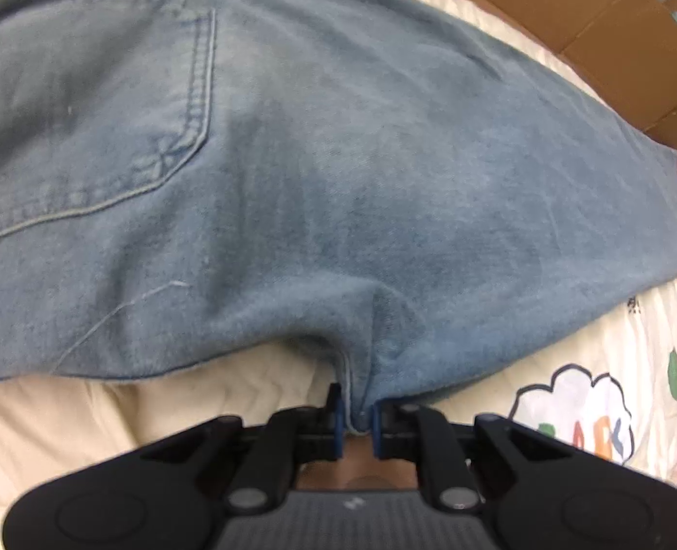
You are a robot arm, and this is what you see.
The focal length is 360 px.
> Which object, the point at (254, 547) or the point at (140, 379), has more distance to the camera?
The point at (140, 379)
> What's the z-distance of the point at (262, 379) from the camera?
0.141 m
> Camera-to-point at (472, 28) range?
0.246 m
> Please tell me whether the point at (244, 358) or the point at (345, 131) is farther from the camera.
The point at (345, 131)
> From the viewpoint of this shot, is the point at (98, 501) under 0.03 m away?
No
